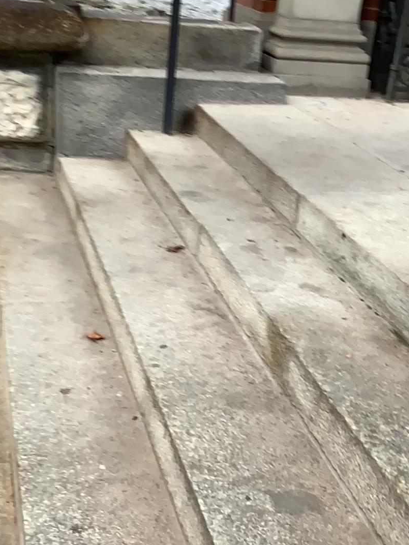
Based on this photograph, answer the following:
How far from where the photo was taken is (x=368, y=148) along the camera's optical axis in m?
3.38

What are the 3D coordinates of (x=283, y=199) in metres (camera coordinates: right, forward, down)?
(0.28, 2.96, -0.26)

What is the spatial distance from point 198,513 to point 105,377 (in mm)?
752

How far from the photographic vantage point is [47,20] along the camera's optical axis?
3.79 meters

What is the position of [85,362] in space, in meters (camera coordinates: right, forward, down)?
(-0.35, 2.41, 0.26)

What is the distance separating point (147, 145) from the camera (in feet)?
11.9

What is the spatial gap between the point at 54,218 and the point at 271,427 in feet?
6.09

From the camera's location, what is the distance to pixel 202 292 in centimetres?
260

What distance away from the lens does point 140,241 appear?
2986 millimetres

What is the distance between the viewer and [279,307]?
7.28ft

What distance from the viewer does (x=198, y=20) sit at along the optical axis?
429 cm

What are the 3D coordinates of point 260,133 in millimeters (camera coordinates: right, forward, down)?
(234, 3476, -580)

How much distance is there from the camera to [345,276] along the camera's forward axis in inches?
95.3

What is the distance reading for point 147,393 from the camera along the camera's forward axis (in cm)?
210
